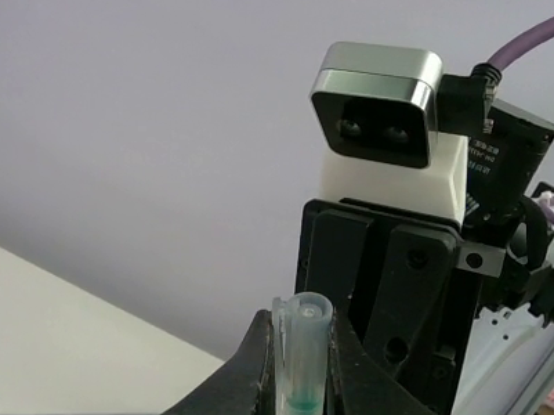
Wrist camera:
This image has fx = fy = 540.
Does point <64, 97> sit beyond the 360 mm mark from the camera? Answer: Yes
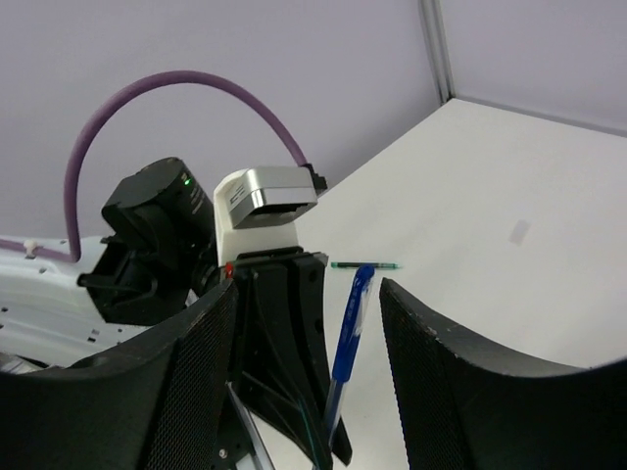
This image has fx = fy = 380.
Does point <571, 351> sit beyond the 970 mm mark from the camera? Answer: No
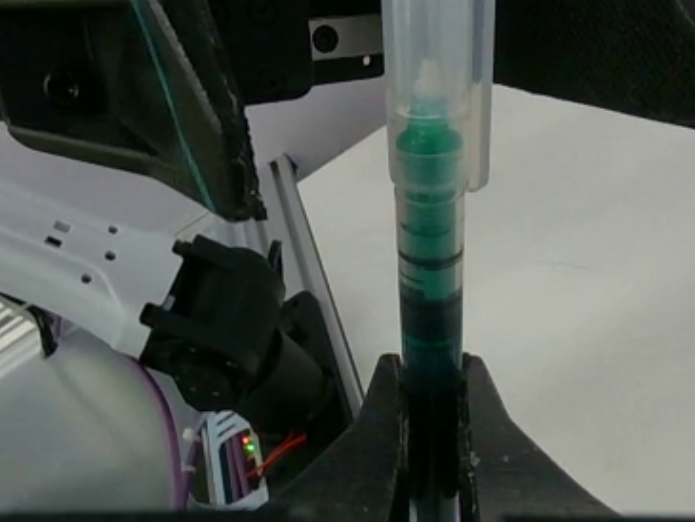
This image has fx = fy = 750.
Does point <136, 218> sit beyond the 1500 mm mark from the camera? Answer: No
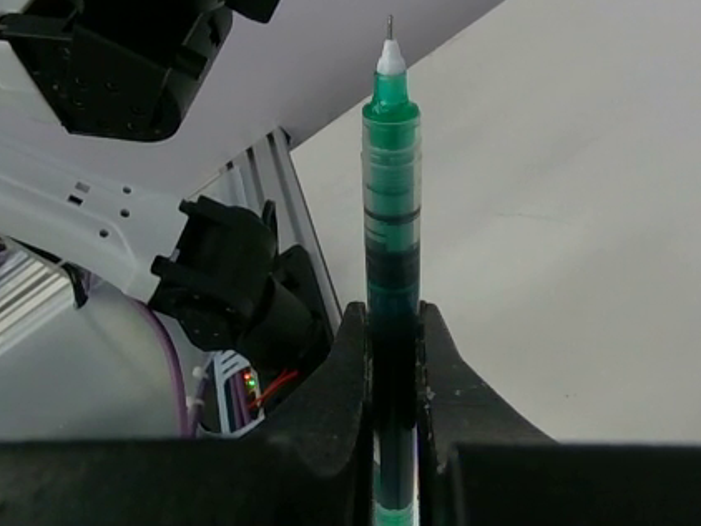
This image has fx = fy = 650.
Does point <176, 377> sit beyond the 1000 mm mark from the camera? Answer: No
